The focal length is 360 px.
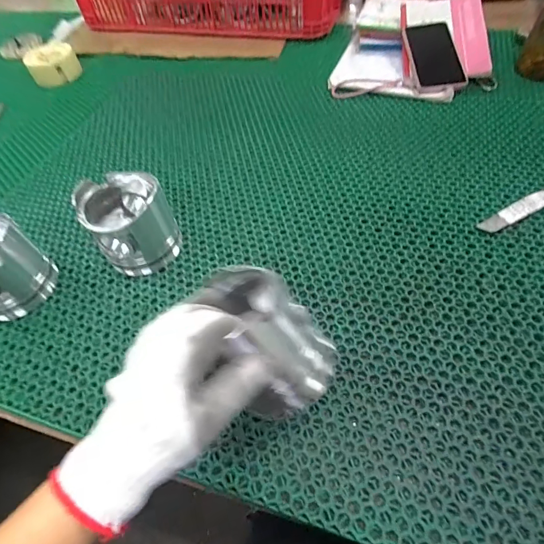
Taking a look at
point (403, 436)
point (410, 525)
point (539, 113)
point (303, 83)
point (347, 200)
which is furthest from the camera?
point (303, 83)

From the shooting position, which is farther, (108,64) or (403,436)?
(108,64)

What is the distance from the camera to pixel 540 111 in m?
0.539

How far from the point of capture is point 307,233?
44.7 centimetres

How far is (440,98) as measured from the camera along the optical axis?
57.5 cm

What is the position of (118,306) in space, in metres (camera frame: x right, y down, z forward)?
(-0.174, 0.039, 0.405)

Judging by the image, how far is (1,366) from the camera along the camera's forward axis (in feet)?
1.220

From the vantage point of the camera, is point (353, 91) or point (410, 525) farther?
point (353, 91)

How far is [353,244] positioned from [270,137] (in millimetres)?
241

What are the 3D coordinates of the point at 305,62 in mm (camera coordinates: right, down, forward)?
(64, -402, 686)

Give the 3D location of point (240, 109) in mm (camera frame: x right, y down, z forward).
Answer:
(-55, -278, 614)

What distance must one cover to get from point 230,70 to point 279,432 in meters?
0.666

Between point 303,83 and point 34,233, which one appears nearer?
point 34,233

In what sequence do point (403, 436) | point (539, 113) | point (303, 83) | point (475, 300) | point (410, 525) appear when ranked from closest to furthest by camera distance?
point (410, 525), point (403, 436), point (475, 300), point (539, 113), point (303, 83)

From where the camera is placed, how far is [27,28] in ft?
3.163

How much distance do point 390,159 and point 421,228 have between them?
0.433ft

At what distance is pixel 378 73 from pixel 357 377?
54.0cm

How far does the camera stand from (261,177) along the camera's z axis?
0.516 m

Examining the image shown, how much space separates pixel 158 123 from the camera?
61.1cm

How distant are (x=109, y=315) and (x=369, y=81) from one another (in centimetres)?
55.0

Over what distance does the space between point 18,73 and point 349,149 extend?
743 mm

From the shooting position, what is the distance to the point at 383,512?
0.277 meters

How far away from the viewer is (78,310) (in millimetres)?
407
